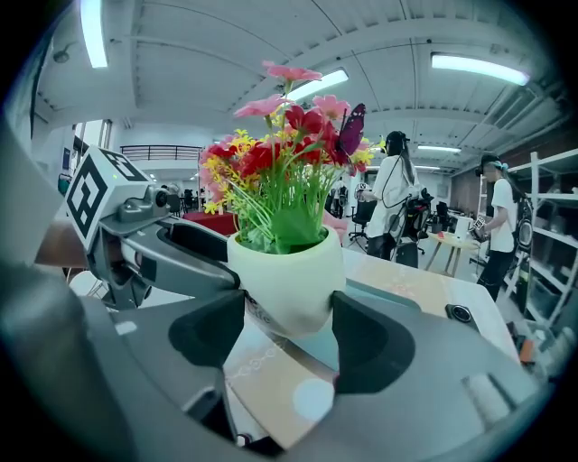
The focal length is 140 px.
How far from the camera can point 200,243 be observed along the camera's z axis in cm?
15.5

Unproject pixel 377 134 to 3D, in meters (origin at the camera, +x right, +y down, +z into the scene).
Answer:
(2.543, -2.678, 3.167)

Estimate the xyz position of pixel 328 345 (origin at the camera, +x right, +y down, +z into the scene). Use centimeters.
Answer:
(6.5, 20.3, 18.5)

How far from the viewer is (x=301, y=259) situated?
8.1 cm

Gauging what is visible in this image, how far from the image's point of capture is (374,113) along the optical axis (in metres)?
2.140

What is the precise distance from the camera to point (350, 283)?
35.0cm

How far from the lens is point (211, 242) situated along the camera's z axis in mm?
159

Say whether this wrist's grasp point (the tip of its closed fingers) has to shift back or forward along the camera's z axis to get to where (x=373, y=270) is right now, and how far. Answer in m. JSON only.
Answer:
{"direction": "forward", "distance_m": 0.319}

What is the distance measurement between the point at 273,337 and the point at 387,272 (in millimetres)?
416

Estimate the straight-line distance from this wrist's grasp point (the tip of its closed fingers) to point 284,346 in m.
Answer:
0.173

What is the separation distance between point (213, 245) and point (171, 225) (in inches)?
2.24

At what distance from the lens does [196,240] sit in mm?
152

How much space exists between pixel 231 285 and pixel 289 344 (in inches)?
7.43

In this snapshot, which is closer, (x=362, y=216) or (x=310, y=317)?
(x=310, y=317)

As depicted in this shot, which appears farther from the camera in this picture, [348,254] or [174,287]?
[348,254]

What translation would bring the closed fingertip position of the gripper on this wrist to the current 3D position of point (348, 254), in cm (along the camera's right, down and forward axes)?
(25.9, 6.9, 45.6)

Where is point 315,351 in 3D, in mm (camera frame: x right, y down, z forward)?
(42, 206, 176)

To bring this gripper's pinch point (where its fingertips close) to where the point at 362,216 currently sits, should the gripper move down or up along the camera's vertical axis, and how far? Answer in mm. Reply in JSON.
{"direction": "up", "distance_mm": 292}

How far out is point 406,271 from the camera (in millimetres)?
395

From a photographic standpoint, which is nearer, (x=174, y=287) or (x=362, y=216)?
(x=174, y=287)

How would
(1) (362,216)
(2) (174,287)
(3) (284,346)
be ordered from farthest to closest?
(1) (362,216), (3) (284,346), (2) (174,287)

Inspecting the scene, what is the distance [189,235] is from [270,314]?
0.447 ft

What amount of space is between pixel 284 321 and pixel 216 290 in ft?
0.188

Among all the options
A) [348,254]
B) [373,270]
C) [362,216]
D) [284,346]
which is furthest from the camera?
[362,216]

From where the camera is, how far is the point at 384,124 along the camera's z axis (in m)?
2.557

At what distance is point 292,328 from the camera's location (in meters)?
0.089

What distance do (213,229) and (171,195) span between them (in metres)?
2.210
